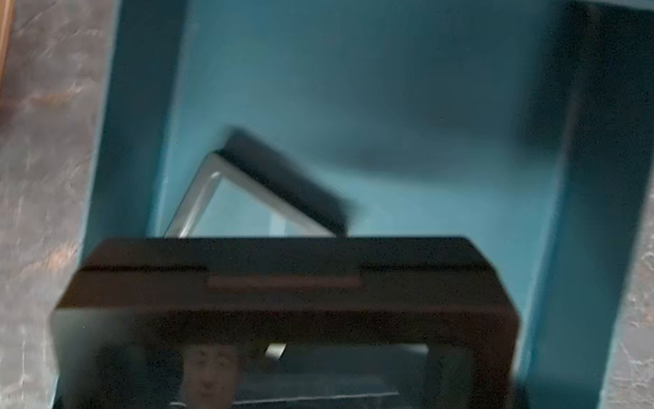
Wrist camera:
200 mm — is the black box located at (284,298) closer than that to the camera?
Yes.

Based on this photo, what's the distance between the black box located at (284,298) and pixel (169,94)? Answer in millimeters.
166 mm.

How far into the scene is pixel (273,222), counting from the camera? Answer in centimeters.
21.4 cm.

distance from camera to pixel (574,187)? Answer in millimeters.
202 mm.

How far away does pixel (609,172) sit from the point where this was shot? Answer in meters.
0.178 m.

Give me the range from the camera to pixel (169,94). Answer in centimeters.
21.0 cm.

